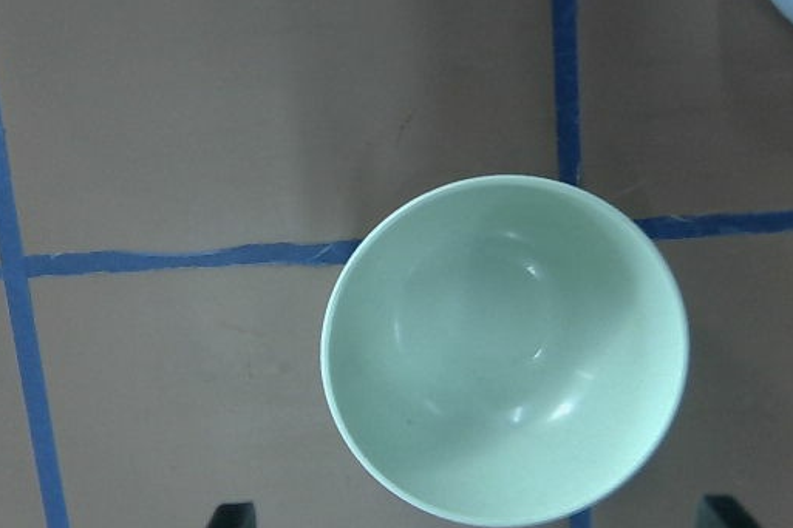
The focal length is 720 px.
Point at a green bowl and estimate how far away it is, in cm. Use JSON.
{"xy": [506, 334], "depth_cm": 30.6}
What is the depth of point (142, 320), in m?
0.309
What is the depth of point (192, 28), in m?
0.287
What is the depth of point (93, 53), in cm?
28.8
